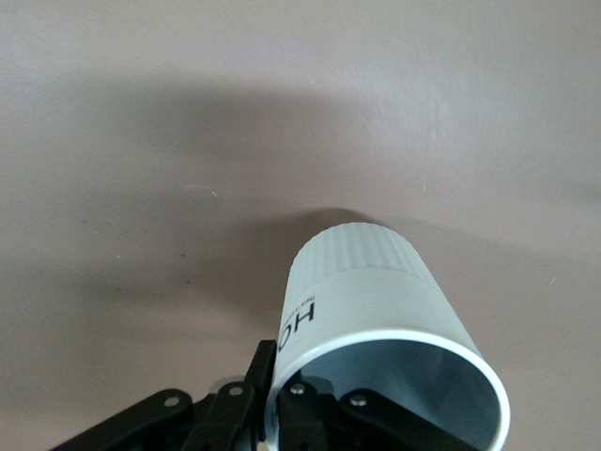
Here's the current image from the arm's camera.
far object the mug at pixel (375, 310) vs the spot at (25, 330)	spot at (25, 330)
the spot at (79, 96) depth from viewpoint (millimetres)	215
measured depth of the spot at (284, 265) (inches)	9.5
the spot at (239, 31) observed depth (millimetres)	200
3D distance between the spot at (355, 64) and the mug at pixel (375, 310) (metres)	0.146
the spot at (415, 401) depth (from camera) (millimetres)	162
